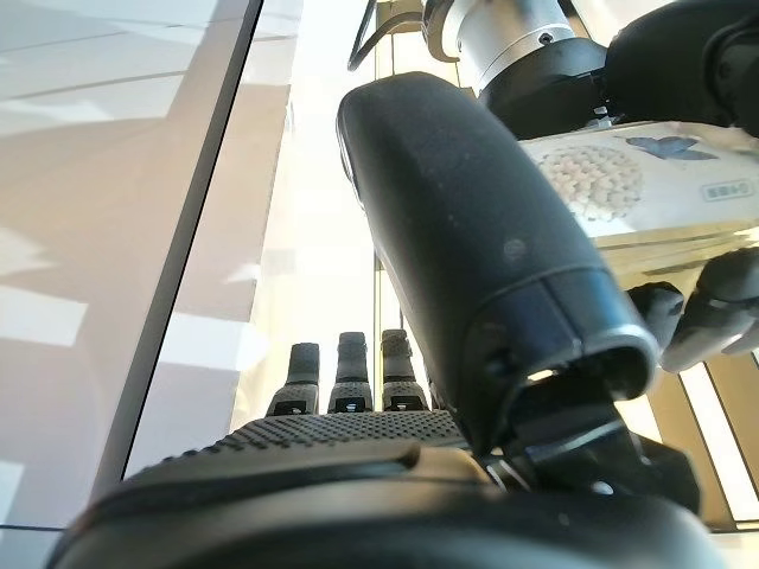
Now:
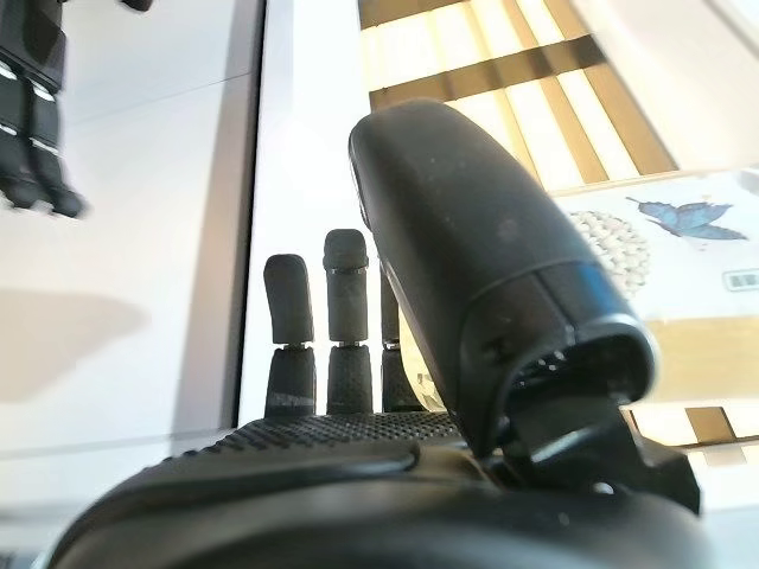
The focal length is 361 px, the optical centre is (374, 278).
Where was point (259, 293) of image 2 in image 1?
[184, 324]
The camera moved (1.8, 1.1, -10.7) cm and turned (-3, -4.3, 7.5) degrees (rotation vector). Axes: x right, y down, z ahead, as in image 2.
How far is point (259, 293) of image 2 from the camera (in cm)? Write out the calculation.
Same point in image 1: (184, 324)
Lens distortion: small
Corrected for the turn = (184, 324) rotated by (3, 4.3, -7.5) degrees = (224, 325)
Parallax in x = 224 − 259 = -35 px
Pixels from centre = 224 − 374 = -150 px
Depth = (focal length × move right − pixels from centre × move ahead) ÷ parallax = (361 × 1.8 − (-150) × (-10.7)) ÷ (-35) = (649.8 − 1605) ÷ (-35) = -955.2 ÷ (-35) = 27.3 cm
